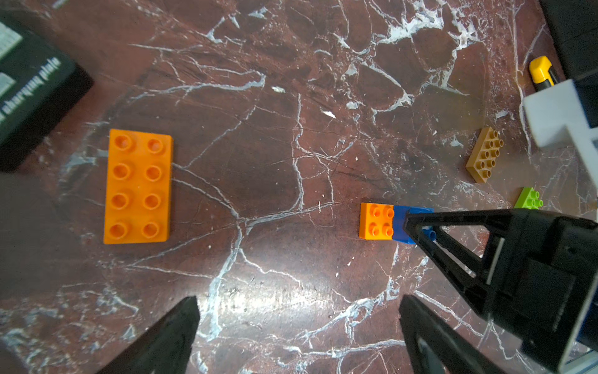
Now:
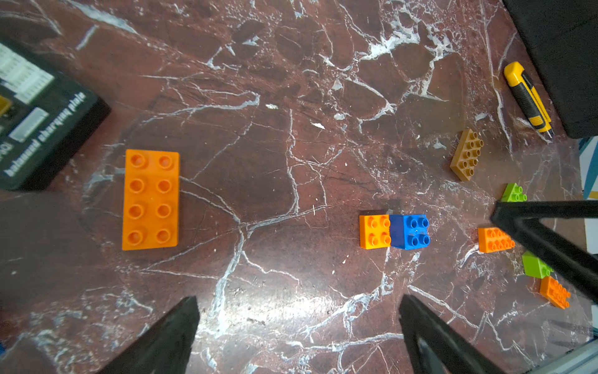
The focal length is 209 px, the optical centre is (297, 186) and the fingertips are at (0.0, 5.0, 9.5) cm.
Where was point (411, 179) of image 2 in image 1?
[424, 178]
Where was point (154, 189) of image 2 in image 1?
[141, 176]
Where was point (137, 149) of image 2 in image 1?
[123, 129]
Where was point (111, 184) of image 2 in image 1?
[93, 169]
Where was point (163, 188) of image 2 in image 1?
[152, 175]
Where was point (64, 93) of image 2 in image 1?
[34, 57]
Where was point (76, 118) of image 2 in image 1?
[49, 88]
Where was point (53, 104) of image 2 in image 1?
[21, 69]
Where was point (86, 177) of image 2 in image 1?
[64, 159]
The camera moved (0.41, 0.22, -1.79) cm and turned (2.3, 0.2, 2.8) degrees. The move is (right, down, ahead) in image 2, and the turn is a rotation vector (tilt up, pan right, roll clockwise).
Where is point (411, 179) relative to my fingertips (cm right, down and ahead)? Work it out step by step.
Match in image 1: (424, 178)
Lens distortion: small
Corrected for the turn = (424, 178) rotated by (-2.3, -0.2, -2.8) degrees = (423, 180)
Shift in x = 423 - 411 = 12 px
Pixels from centre = 423 - 297 = 126 px
Depth = (focal length * move right - pixels from centre * move ahead) / shift = (209 * 0.41 - 126 * (-1.79)) / 12 = (85.69 - (-225.54)) / 12 = 311.23 / 12 = 25.9 cm
Right of the camera = (x - centre x) * depth / focal length = (411 - 297) * 25.9 / 209 = 14.1 cm
Down from the camera = (y - centre y) * depth / focal length = (179 - 186) * 25.9 / 209 = -0.9 cm
Offset = (right, down, depth) - fingertips = (14.1, -0.9, 25.9) - (0.0, 5.0, 9.5) = (14.1, -5.9, 16.4) cm
If I closed now, would that point be between the fingertips? no
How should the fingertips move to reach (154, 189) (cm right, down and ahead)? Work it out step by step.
Match in image 1: (141, 176)
Lens distortion: small
Corrected for the turn = (141, 176) rotated by (-2.3, -0.2, -2.8) degrees = (140, 192)
Shift in x = 140 - 154 = -14 px
Pixels from centre = 140 - 297 = -157 px
Depth = (focal length * move right - pixels from centre * move ahead) / shift = (209 * 0.41 - (-157) * (-1.79)) / (-14) = (85.69 - 281.03) / (-14) = -195.34 / (-14) = 14.0 cm
Right of the camera = (x - centre x) * depth / focal length = (154 - 297) * 14.0 / 209 = -9.6 cm
Down from the camera = (y - centre y) * depth / focal length = (189 - 186) * 14.0 / 209 = 0.2 cm
Offset = (right, down, depth) - fingertips = (-9.6, 0.2, 14.0) - (0.0, 5.0, 9.5) = (-9.6, -4.8, 4.5) cm
If I closed now, would that point be between the fingertips? no
